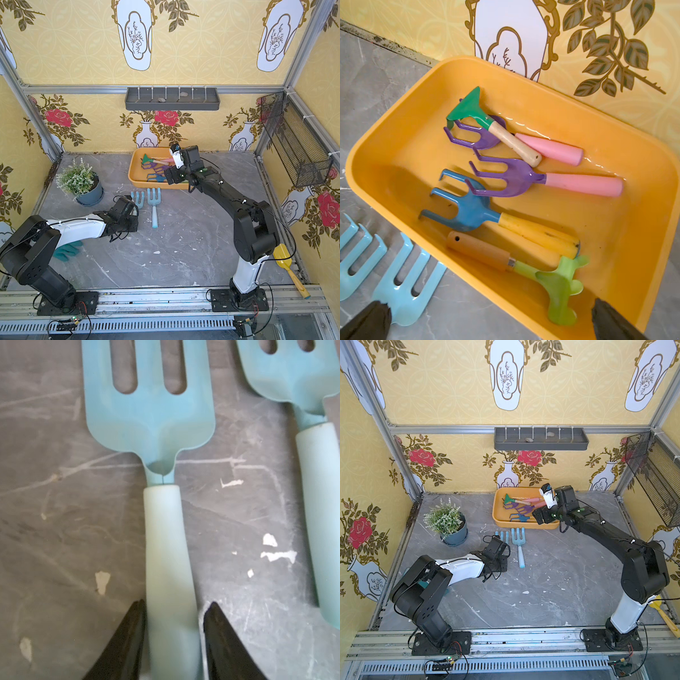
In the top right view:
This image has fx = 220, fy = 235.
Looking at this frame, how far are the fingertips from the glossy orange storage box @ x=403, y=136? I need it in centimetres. 28.7cm.
